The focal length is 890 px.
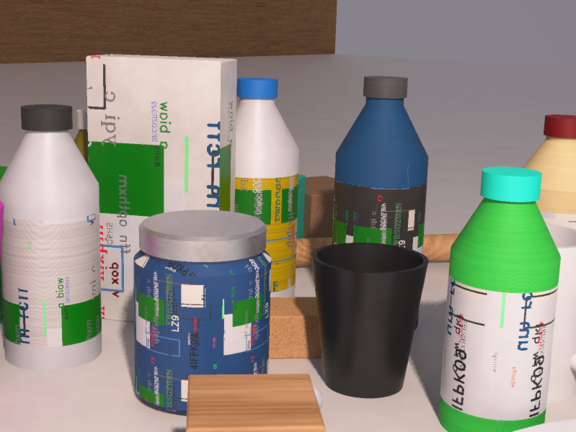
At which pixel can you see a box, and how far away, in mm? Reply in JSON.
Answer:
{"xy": [156, 151], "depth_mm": 599}

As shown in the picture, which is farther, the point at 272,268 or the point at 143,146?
the point at 272,268

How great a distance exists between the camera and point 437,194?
113.1cm

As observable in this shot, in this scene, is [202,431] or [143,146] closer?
[202,431]

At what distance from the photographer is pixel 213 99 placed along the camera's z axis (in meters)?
0.583

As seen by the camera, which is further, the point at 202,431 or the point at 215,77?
the point at 215,77

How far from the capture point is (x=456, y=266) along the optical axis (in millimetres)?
458

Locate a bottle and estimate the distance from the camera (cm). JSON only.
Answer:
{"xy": [50, 247], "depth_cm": 52.4}

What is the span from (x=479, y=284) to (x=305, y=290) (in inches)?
11.11

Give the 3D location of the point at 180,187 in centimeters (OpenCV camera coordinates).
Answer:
(-7.3, -1.9, 60.0)

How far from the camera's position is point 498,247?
442 millimetres

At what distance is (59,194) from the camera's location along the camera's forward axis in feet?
1.704

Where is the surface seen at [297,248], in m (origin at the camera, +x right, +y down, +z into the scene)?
(0.008, 0.028, 0.766)

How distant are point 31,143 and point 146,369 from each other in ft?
0.502

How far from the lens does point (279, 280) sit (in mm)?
659

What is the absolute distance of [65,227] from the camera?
525mm

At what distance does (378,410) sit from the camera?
498 millimetres

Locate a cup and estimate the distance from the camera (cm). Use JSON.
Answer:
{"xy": [367, 315], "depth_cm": 49.5}

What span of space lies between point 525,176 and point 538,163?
0.578 feet

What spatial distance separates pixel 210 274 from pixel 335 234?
0.177 meters
